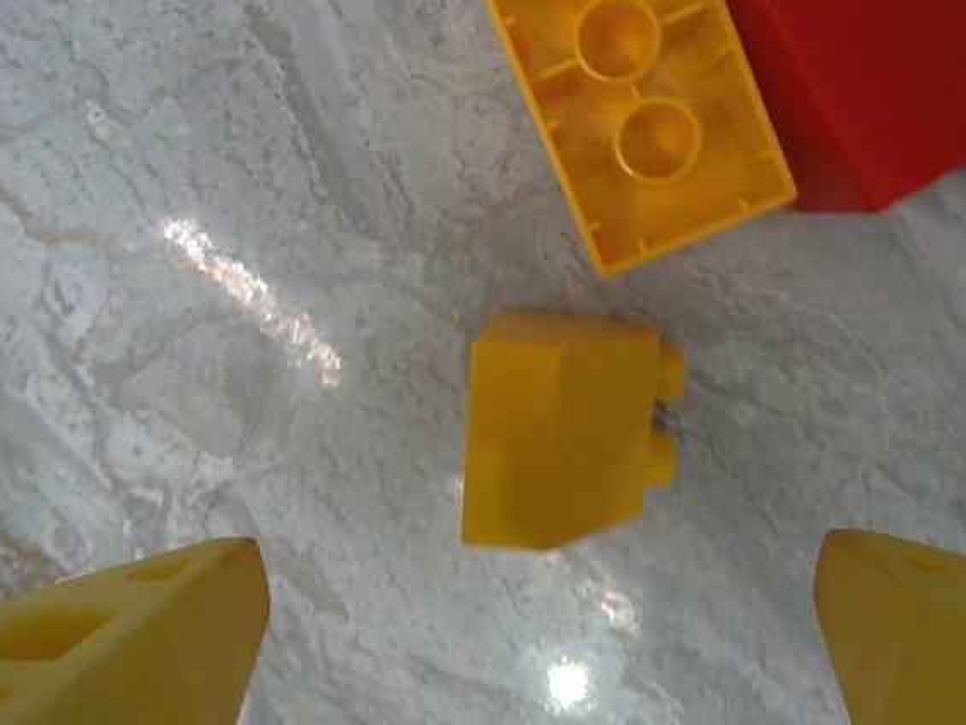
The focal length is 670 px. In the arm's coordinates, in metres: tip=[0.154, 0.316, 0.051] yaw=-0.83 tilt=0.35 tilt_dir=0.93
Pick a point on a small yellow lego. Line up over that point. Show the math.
Small yellow lego: pixel (559, 426)
Going straight down, the gripper lands at: (545, 551)
Gap right in the picture ≈ 0.003 m
Gap up in the picture ≈ 0.019 m
Picture right, in the arm's axes = (cos(yaw), sin(yaw)) = (cos(-0.83), sin(-0.83)) = (0.675, -0.738)
Picture up, in the arm's axes = (-sin(yaw), cos(yaw)) = (0.738, 0.675)
Move = gap right × picture right + gap up × picture up = 0.003 × (0.675, -0.738) + 0.019 × (0.738, 0.675) = (0.016, 0.011) m
New position = tip + move = (0.154, 0.316) + (0.016, 0.011) = (0.170, 0.327) m
Distance to move = √(0.016² + 0.011²) = 0.019 m
Lined up to begin with (within 0.02 m)? 0.019 < 0.02, so yes
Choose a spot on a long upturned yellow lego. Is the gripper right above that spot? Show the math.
Long upturned yellow lego: pixel (628, 67)
Going straight down, the gripper lands at: (545, 551)
Gap right in the picture ≈ 0.014 m
Gap up in the picture ≈ 0.074 m
Picture right, in the arm's axes = (cos(yaw), sin(yaw)) = (cos(-0.83), sin(-0.83)) = (0.675, -0.738)
Picture up, in the arm's axes = (-sin(yaw), cos(yaw)) = (0.738, 0.675)
Move = gap right × picture right + gap up × picture up = 0.014 × (0.675, -0.738) + 0.074 × (0.738, 0.675) = (0.064, 0.040) m
New position = tip + move = (0.154, 0.316) + (0.064, 0.040) = (0.218, 0.356) m
Distance to move = √(0.064² + 0.040²) = 0.075 m
Lined up (within 0.02 m)? 0.075 ≥ 0.02, so no
